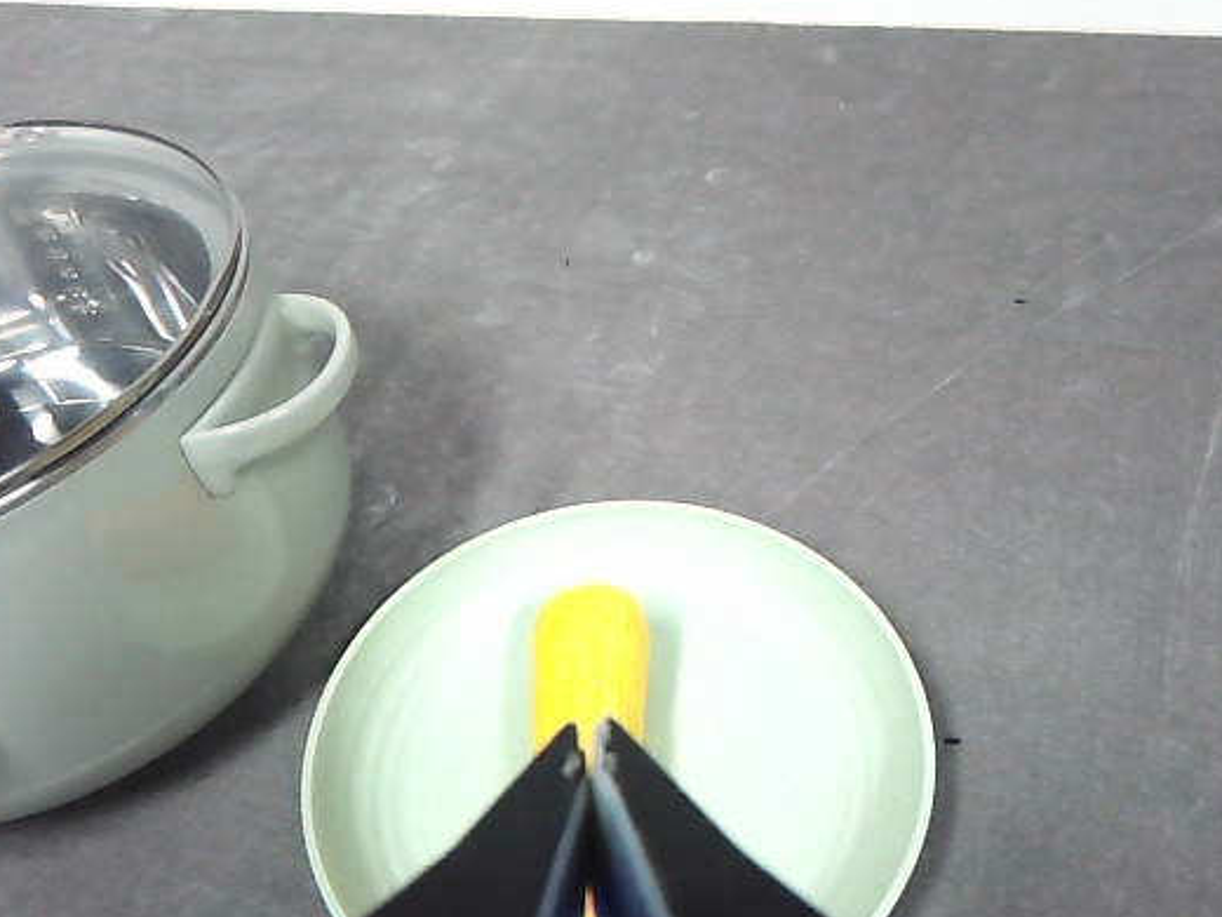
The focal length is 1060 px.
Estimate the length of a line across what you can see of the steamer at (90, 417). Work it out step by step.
Real size ≈ 25.2 cm
Opposite edges: (90, 123), (90, 793)
Size in pixels = 793 − 123 = 670 px
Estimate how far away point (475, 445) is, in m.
0.472
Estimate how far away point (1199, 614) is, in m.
0.370
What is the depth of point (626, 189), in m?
0.598
